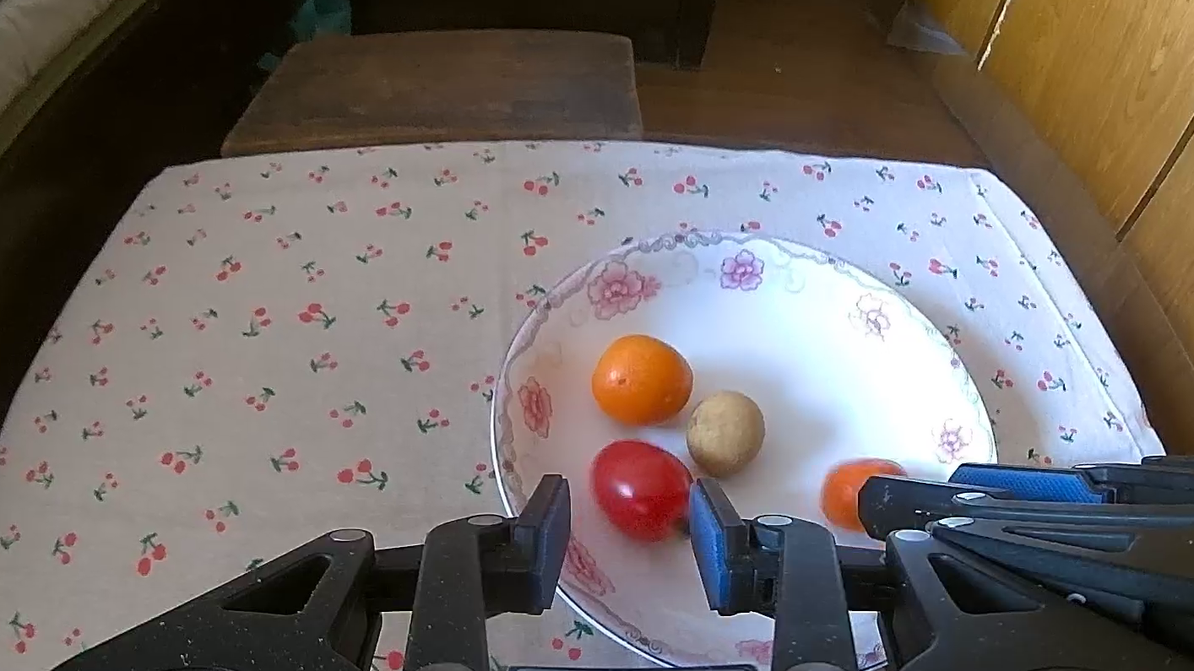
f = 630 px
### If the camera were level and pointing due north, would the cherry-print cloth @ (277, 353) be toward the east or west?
west

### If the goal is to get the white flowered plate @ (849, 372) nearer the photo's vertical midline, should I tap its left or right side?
right

